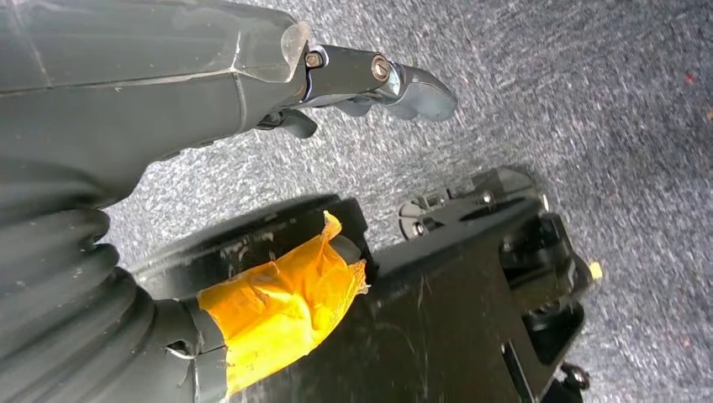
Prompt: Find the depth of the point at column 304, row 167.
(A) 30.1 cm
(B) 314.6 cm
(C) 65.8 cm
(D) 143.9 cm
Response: (C) 65.8 cm

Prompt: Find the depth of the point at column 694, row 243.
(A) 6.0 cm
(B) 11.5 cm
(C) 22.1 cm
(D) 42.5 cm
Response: (D) 42.5 cm

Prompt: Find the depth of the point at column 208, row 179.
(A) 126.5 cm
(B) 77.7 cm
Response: (B) 77.7 cm

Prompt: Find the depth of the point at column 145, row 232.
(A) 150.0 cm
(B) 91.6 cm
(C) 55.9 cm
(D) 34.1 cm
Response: (B) 91.6 cm

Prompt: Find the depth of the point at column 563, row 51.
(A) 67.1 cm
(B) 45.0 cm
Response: (B) 45.0 cm

